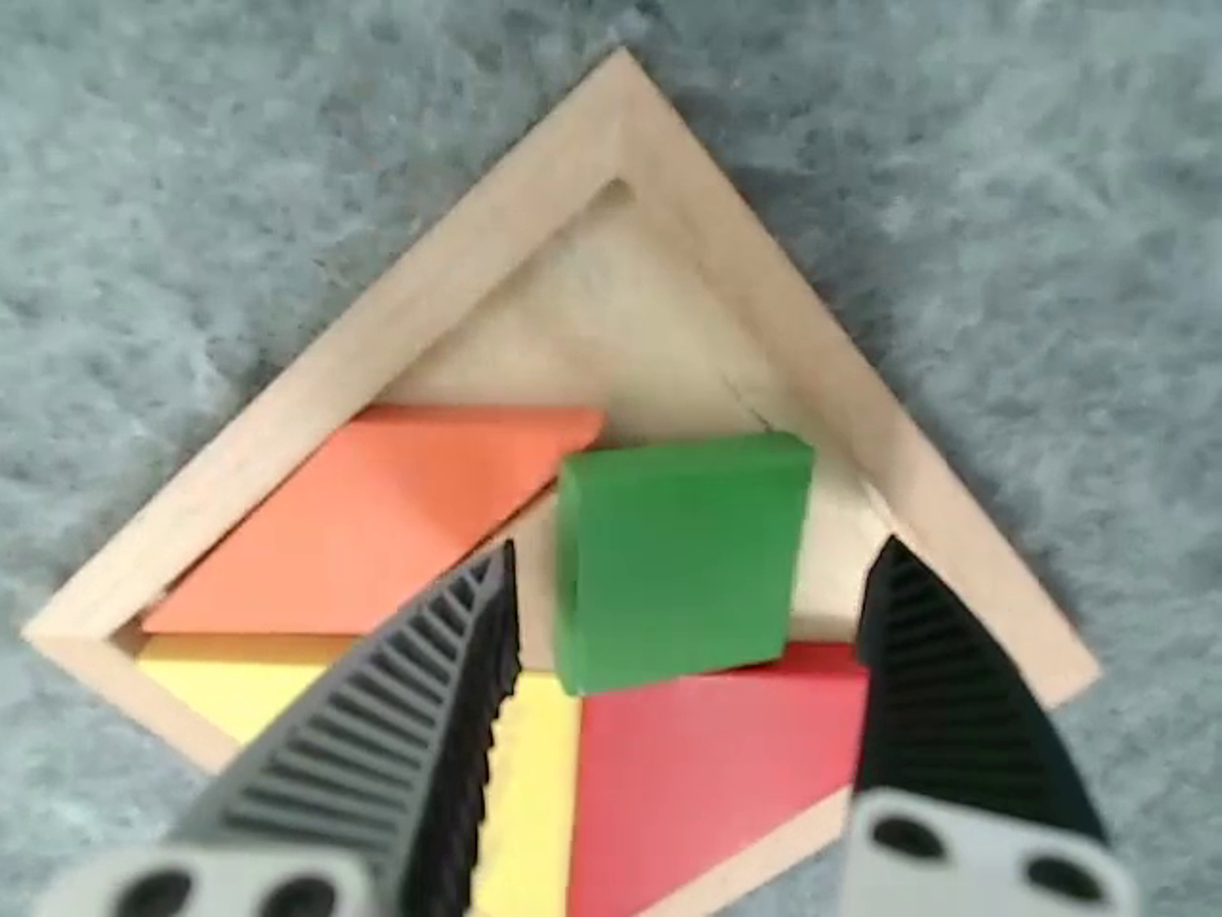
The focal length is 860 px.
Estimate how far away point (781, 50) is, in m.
0.11
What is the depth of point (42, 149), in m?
0.11
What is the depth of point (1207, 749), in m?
0.16
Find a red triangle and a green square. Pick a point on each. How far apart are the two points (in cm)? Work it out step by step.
Red triangle: at (701, 763), depth ~ 14.4 cm
Green square: at (680, 535), depth ~ 11.8 cm
Difference in the image plane ~ 4.1 cm
Depth difference = 14.4 - 11.8 = 2.6 cm
Total distance = sqrt(difference in the image plane**2 + depth difference**2) = sqrt(4.1**2 + 2.6**2) = 4.9 cm
